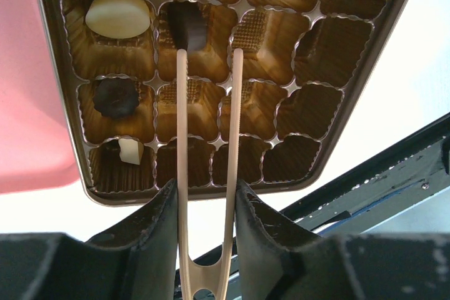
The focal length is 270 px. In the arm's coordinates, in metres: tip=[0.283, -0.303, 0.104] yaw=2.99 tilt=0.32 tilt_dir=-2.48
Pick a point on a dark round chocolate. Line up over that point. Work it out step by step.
Dark round chocolate: pixel (115, 99)
Where the gripper would land: (192, 135)
Error right in the picture ≈ -0.046 m
Error up in the picture ≈ 0.025 m
Picture right, in the arm's axes = (cos(yaw), sin(yaw)) = (cos(2.99), sin(2.99)) = (-0.989, 0.151)
Picture up, in the arm's axes = (-sin(yaw), cos(yaw)) = (-0.151, -0.989)
Move = error right · picture right + error up · picture up = -0.046 · (-0.989, 0.151) + 0.025 · (-0.151, -0.989) = (0.042, -0.032) m
New position = tip + move = (0.283, -0.303) + (0.042, -0.032) = (0.325, -0.335) m
Length of the move = √(0.042² + (-0.032)²) = 0.053 m
Lined up already (within 0.02 m)? 0.053 ≥ 0.02, so no
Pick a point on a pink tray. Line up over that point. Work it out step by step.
Pink tray: pixel (9, 150)
Where the gripper would land: (192, 135)
Error right in the picture ≈ -0.139 m
Error up in the picture ≈ -0.020 m
Picture right, in the arm's axes = (cos(yaw), sin(yaw)) = (cos(2.99), sin(2.99)) = (-0.989, 0.151)
Picture up, in the arm's axes = (-sin(yaw), cos(yaw)) = (-0.151, -0.989)
Move = error right · picture right + error up · picture up = -0.139 · (-0.989, 0.151) + (-0.020) · (-0.151, -0.989) = (0.140, -0.001) m
New position = tip + move = (0.283, -0.303) + (0.140, -0.001) = (0.423, -0.304) m
Length of the move = √(0.140² + (-0.001)²) = 0.140 m
Lined up already (within 0.02 m)? 0.140 ≥ 0.02, so no
